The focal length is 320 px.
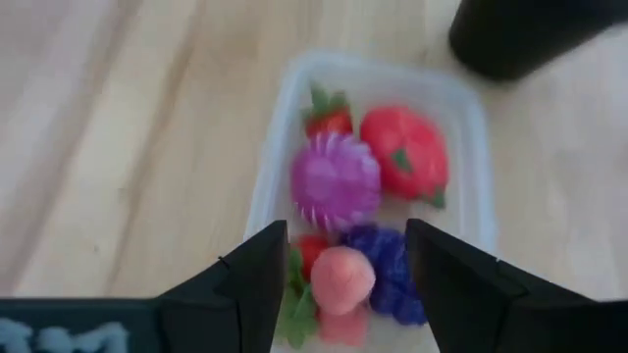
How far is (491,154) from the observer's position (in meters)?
0.242

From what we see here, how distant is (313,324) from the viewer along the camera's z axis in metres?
0.162

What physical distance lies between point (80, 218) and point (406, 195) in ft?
0.632

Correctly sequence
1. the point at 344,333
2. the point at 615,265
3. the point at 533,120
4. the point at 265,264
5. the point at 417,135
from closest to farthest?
the point at 265,264 → the point at 344,333 → the point at 417,135 → the point at 615,265 → the point at 533,120

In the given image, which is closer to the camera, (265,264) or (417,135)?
(265,264)

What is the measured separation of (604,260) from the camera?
0.224 m

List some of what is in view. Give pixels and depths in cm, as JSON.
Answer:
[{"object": "small strawberry", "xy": [330, 116], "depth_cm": 19.5}]

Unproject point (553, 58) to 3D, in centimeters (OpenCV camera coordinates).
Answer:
(17.9, -8.9, 23.4)

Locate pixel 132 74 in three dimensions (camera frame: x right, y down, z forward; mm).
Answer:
(-129, -74, 223)

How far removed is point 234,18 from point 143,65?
0.080m

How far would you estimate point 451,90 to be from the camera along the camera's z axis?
0.259 m

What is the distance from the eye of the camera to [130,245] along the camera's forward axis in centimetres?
18.4

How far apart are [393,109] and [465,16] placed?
0.408ft

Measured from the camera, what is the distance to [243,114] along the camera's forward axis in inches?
8.84

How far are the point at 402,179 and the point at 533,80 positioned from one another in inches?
7.50

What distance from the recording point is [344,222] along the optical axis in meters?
0.168

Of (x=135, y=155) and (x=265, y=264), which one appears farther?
(x=135, y=155)

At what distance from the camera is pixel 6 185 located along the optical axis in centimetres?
18.5
